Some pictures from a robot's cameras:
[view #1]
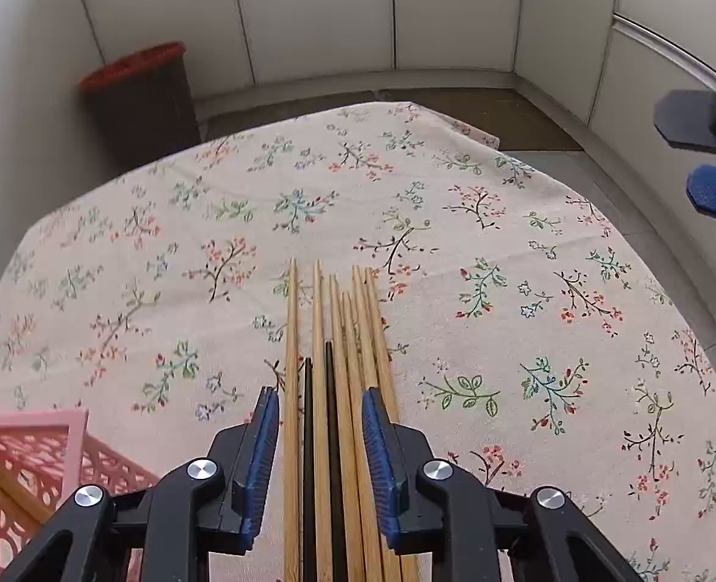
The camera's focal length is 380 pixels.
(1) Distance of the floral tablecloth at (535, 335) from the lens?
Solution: 0.211 m
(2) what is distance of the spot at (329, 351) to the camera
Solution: 0.208 m
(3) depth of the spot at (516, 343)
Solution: 0.209 m
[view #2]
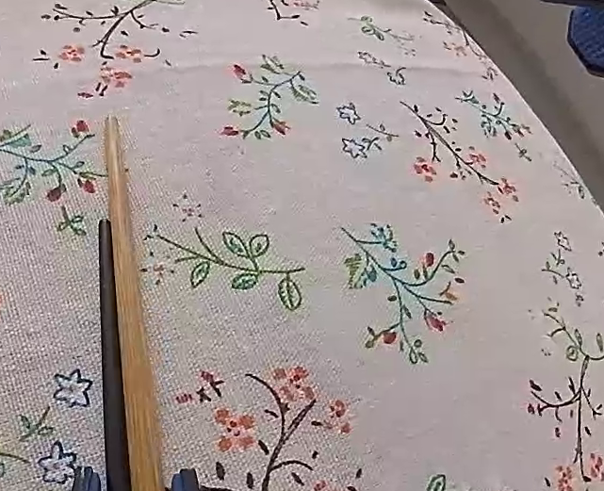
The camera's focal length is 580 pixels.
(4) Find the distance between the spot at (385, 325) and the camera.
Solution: 0.168 m
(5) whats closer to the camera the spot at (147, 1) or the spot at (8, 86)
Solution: the spot at (8, 86)
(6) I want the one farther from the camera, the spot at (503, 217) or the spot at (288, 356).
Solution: the spot at (503, 217)
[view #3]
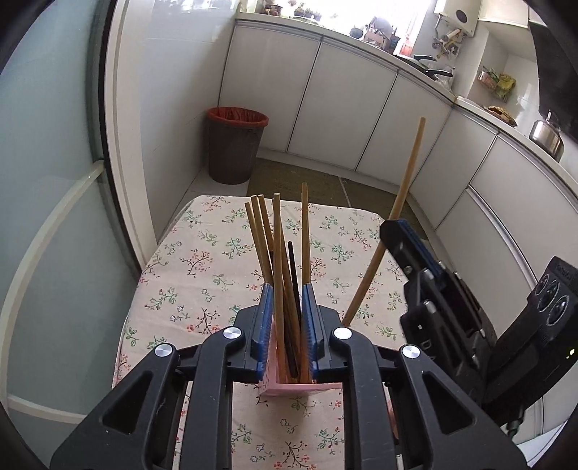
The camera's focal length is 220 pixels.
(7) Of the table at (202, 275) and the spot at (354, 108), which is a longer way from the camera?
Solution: the spot at (354, 108)
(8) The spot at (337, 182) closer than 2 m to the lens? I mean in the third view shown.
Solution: yep
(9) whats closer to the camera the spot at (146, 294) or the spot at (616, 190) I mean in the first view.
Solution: the spot at (146, 294)
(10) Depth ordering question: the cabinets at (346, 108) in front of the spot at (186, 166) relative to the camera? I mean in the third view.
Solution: nope
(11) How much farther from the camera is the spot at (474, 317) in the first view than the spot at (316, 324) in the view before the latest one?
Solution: 0.063 m
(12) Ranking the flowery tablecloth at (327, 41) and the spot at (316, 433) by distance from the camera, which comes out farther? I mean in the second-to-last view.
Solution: the flowery tablecloth at (327, 41)
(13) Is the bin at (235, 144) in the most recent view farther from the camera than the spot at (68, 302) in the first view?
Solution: yep
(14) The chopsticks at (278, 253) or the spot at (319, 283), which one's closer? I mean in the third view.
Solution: the chopsticks at (278, 253)
